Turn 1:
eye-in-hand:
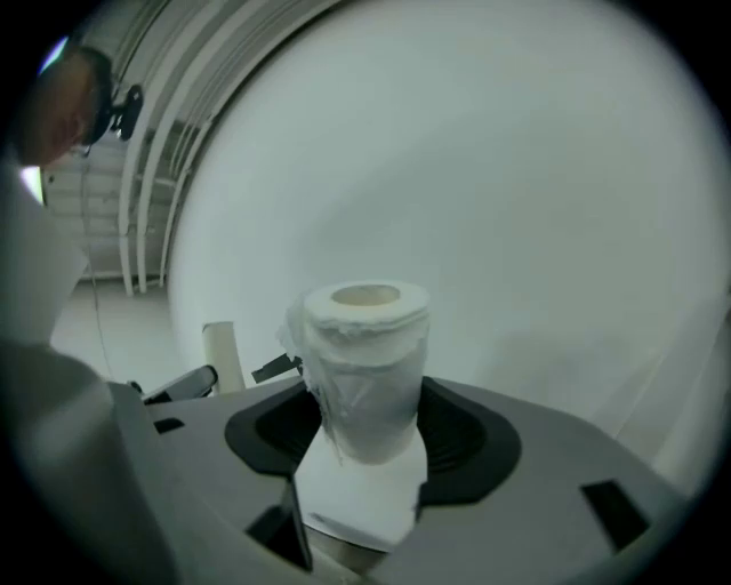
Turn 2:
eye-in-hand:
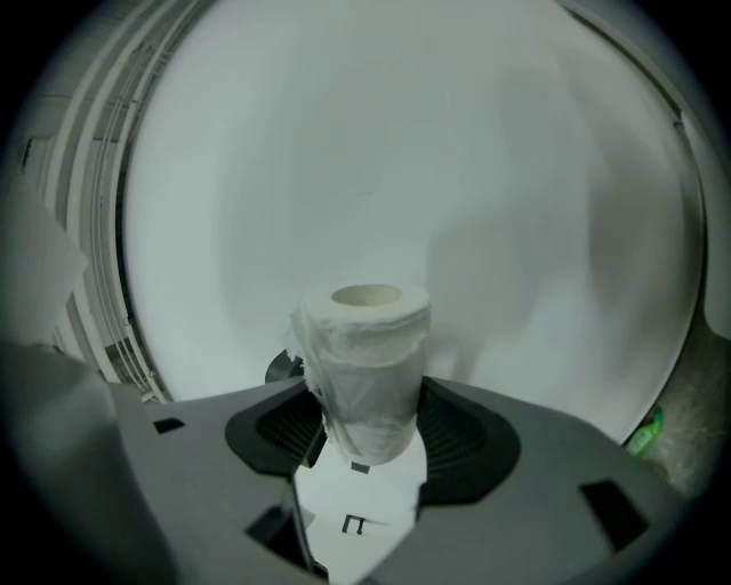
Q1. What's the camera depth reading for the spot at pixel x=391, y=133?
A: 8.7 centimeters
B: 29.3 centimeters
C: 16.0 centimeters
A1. C: 16.0 centimeters

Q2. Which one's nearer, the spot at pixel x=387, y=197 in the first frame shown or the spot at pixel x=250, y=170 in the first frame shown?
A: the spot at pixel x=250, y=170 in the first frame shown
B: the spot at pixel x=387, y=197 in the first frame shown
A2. B: the spot at pixel x=387, y=197 in the first frame shown

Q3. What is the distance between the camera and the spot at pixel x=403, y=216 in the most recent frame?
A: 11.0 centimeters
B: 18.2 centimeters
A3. B: 18.2 centimeters

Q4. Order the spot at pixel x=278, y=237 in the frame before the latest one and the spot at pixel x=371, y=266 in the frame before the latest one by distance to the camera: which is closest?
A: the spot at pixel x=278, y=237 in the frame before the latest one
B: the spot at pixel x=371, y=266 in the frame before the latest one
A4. B: the spot at pixel x=371, y=266 in the frame before the latest one

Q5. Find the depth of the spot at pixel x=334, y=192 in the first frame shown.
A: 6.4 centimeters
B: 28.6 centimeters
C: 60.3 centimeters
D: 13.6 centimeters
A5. B: 28.6 centimeters

